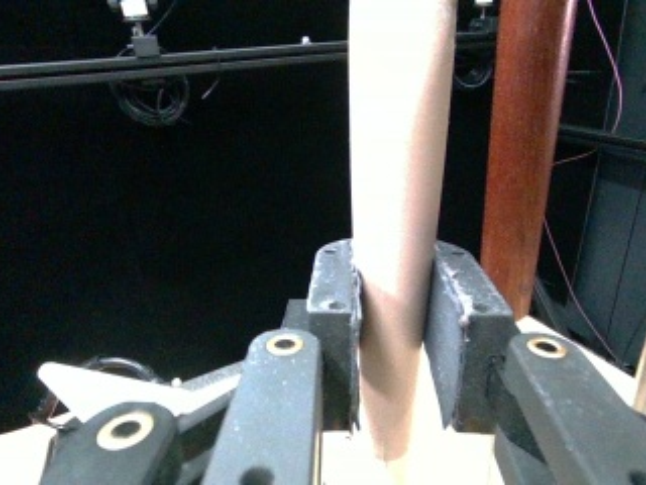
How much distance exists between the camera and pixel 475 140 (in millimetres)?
1297

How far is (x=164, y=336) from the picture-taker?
1118mm

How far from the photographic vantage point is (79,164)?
0.910m

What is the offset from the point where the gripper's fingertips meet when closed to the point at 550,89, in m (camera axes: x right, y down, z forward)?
(0.045, -0.049, 0.000)

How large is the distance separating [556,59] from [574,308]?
4.905 ft

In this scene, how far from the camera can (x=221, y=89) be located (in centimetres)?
96.8

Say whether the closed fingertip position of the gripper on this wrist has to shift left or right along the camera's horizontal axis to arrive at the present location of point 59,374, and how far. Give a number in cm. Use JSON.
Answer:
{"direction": "left", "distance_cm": 17.7}

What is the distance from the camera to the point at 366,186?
0.086 m

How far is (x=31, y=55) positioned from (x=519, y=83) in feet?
3.202

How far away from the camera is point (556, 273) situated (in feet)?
4.555

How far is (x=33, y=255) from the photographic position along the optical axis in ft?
3.064

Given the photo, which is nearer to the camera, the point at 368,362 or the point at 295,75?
the point at 368,362

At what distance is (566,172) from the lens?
1.249 meters

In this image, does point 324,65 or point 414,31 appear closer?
point 414,31

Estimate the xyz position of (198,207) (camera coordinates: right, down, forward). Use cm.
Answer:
(-28.8, -8.2, 103.9)

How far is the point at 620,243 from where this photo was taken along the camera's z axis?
3.931ft

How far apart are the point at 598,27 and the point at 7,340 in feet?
5.175

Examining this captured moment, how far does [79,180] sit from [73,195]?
0.032 m

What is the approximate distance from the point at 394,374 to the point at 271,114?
3.250ft

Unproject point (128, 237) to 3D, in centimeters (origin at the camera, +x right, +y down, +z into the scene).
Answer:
(-43.3, -1.1, 99.8)

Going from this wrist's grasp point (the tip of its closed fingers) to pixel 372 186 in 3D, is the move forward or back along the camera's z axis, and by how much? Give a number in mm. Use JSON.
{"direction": "back", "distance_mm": 26}

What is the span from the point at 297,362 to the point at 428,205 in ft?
0.133

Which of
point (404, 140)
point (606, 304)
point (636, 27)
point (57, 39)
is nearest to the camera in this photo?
point (404, 140)

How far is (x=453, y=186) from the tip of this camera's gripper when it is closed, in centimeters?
128.5

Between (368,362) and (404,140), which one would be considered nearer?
(404,140)

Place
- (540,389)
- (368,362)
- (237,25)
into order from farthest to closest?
(237,25) > (368,362) > (540,389)

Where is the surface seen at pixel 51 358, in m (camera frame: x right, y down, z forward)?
(-0.617, 0.265, 1.024)
